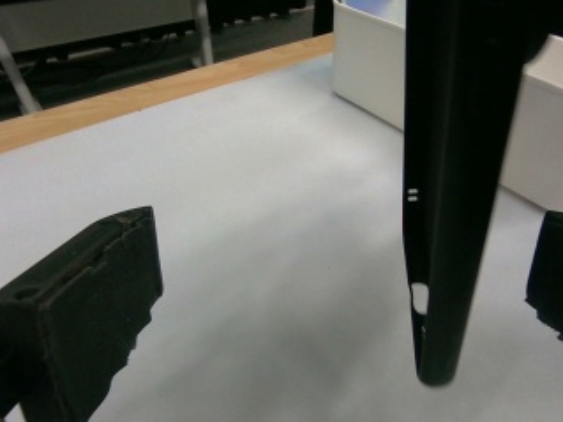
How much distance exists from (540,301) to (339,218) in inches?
7.89

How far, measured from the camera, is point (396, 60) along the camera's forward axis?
32.8 cm

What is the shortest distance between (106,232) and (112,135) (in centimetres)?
31.6

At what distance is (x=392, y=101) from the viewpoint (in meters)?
0.352

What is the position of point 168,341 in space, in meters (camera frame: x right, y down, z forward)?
(-0.061, 0.071, 0.214)

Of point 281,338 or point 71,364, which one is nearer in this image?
point 71,364

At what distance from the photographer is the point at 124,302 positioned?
78 millimetres

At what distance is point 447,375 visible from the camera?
4.34 inches

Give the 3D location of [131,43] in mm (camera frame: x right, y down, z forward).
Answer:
(-783, -881, 2062)

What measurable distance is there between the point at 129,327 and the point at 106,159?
288 mm

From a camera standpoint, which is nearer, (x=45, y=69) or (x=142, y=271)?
(x=142, y=271)

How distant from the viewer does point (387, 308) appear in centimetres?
22.7

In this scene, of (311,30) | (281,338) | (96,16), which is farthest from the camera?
(311,30)

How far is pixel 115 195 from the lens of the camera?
0.987ft

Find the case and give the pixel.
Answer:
(450,184)

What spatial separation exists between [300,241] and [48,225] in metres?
0.177

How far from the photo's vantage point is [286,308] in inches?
8.98

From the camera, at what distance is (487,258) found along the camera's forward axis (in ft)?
0.833
